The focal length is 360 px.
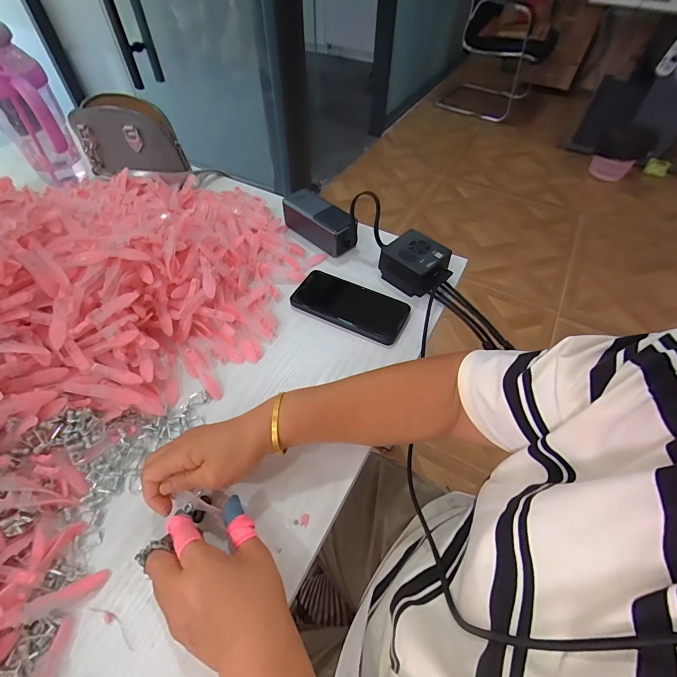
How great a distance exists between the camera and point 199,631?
0.825 ft

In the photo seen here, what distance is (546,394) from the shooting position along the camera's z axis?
0.882 feet

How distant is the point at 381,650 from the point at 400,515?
0.574 feet

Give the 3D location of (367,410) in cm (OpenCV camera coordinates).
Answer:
(2.8, 6.8, 33.9)

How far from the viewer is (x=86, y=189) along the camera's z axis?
58.3 centimetres

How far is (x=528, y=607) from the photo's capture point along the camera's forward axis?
0.705ft

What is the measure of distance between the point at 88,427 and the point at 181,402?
0.301 feet

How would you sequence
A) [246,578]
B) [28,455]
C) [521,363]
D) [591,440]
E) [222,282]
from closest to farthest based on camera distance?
[591,440] → [246,578] → [521,363] → [28,455] → [222,282]

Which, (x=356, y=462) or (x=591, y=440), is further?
(x=356, y=462)

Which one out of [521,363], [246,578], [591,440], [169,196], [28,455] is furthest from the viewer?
[169,196]

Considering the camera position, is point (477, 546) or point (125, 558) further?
point (125, 558)

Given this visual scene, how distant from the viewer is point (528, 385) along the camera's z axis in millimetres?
281

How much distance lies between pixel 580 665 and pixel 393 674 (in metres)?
0.14

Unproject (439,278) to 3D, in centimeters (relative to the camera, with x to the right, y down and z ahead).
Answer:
(14.7, -8.7, 52.3)

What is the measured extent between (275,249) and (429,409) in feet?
1.16

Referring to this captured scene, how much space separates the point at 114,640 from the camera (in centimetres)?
28.8

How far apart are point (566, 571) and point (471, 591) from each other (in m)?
0.07

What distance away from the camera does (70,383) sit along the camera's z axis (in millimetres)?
377

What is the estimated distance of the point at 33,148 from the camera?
646 mm

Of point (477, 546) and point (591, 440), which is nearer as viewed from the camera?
point (591, 440)

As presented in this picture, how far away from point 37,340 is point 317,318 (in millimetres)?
317

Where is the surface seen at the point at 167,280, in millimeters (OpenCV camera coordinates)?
(-213, -73, 445)

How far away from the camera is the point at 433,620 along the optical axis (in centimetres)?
26.8
